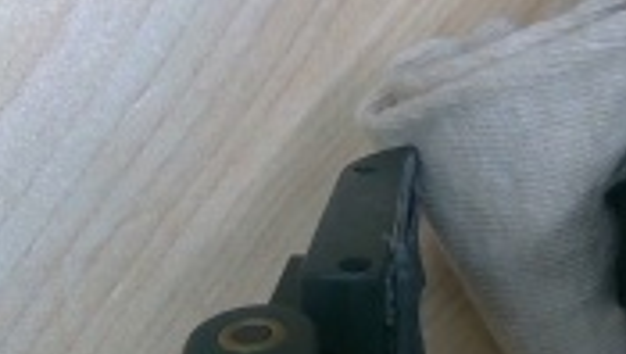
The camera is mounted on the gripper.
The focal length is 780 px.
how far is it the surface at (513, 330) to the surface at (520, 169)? Close to 23 mm.
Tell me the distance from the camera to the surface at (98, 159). About 128 mm from the camera.
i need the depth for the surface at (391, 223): Around 79 mm.
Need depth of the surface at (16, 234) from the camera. 127 mm, roughly.
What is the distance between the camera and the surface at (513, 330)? That's 97 mm.
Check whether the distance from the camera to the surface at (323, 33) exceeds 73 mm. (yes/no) yes
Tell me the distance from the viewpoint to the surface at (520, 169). It's about 88 mm away.
